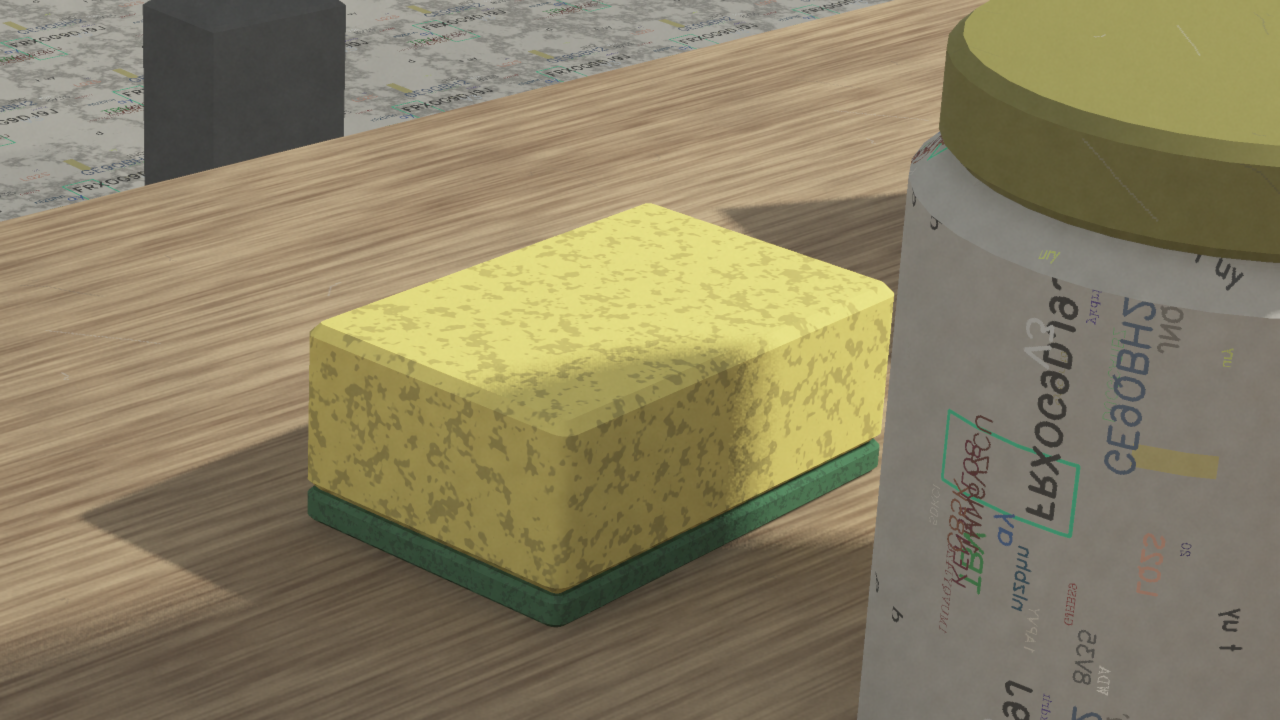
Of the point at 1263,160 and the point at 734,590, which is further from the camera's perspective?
the point at 734,590

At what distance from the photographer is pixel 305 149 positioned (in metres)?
0.741

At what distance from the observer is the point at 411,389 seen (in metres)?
0.529

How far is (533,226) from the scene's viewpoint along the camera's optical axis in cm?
70.1

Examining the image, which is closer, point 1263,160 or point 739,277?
point 1263,160

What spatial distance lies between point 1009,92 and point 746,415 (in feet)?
0.570

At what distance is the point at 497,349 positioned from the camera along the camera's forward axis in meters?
0.536

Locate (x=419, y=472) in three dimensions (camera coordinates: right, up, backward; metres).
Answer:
(-0.038, -0.020, -0.533)

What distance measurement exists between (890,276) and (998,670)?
0.292 meters

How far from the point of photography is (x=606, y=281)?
0.568 meters

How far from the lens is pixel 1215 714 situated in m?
0.389

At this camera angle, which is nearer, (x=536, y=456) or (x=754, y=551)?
(x=536, y=456)

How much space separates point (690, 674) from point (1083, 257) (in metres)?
0.157

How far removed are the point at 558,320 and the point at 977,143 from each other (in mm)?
173

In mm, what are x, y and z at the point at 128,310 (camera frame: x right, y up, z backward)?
(-107, 10, -642)

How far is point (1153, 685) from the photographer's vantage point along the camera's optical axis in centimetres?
38.9

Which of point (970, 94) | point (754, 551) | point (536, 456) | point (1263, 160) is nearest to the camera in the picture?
point (1263, 160)

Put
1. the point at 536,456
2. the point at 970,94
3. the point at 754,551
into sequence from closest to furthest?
the point at 970,94 < the point at 536,456 < the point at 754,551

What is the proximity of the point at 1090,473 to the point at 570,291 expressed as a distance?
0.195 m

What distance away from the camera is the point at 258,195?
71.0cm

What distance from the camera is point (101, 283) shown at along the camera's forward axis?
0.655 metres

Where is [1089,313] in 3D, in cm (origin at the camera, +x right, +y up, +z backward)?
(5.5, 0.6, -37.5)

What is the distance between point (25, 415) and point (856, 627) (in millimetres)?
172
